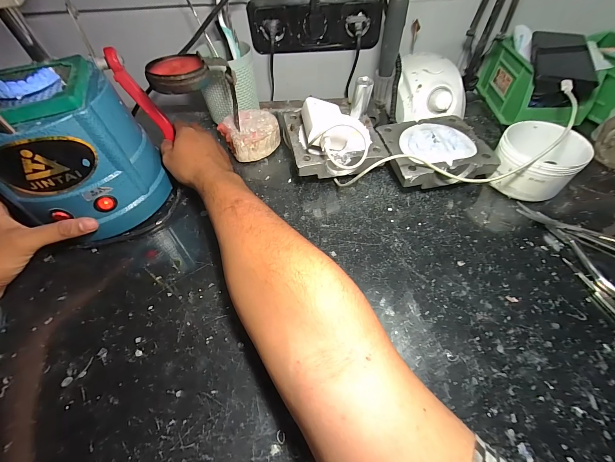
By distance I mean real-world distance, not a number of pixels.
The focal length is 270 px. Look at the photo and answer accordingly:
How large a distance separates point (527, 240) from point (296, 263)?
281 millimetres

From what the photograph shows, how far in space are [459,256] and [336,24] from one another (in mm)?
424

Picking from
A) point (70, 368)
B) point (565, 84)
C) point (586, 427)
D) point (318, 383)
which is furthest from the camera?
point (565, 84)

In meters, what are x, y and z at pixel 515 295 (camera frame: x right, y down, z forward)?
(0.212, 0.066, 0.275)

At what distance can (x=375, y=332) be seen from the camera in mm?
193

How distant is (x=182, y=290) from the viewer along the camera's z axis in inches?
11.72

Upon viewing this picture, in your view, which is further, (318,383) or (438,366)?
(438,366)

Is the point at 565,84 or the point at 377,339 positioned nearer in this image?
the point at 377,339

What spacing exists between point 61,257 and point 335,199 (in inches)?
13.74

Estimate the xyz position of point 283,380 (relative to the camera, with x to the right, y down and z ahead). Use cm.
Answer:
(-1.7, 10.4, 18.9)

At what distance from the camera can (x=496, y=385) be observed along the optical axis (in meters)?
0.23

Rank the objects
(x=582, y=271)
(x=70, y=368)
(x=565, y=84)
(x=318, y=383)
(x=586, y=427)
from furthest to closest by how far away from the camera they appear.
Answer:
(x=565, y=84) > (x=582, y=271) > (x=70, y=368) > (x=586, y=427) > (x=318, y=383)

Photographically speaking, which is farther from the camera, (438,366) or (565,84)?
(565,84)

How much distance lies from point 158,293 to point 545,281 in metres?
0.41

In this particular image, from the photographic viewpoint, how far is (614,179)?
0.37m

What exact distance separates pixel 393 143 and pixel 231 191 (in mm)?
230

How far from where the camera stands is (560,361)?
23.6 cm

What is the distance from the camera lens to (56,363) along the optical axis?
0.26m

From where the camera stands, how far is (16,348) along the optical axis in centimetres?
26.7

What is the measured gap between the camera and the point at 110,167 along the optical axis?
0.30m

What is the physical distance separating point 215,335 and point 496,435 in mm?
250

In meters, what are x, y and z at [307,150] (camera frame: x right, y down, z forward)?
(0.000, -0.108, 0.363)

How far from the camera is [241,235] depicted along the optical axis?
25.5 cm
